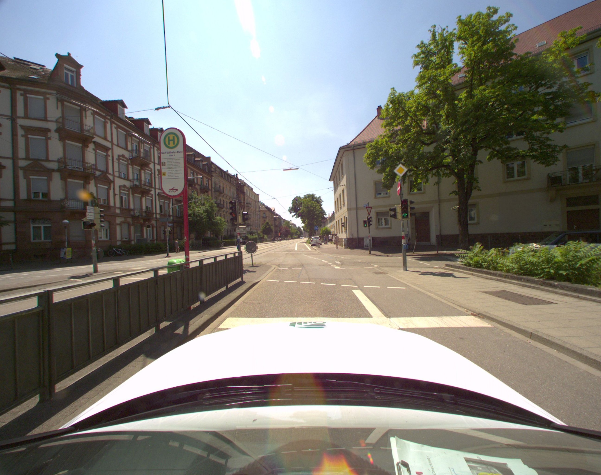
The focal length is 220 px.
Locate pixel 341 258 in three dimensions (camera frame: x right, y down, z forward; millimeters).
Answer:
(2525, 1483, 15234)

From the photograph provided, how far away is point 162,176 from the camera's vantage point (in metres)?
4.57

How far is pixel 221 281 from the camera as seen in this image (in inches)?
237

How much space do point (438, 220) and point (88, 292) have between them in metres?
22.4

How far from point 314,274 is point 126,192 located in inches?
1158

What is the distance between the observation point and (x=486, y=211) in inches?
704

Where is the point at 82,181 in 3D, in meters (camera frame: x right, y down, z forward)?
(-21.89, -5.33, 22.20)

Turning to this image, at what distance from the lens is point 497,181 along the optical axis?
17445 mm

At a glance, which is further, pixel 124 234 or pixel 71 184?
pixel 124 234

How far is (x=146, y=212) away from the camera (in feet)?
97.3

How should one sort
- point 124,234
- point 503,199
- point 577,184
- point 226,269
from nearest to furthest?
point 226,269 → point 577,184 → point 503,199 → point 124,234

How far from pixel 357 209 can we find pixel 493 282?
55.3ft

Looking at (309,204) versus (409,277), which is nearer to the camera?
(409,277)

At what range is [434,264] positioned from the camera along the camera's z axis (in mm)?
10849

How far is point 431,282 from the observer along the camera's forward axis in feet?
23.2

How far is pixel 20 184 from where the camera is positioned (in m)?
19.8

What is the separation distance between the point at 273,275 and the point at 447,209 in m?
17.5

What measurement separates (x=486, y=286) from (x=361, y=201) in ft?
56.7

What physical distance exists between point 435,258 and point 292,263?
8299mm

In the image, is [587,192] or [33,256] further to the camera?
[33,256]

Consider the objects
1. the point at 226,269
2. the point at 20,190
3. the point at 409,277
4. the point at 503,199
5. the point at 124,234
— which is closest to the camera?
the point at 226,269

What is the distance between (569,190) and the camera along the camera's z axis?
594 inches

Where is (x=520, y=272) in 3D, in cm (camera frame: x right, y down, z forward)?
(617, 103, 643)
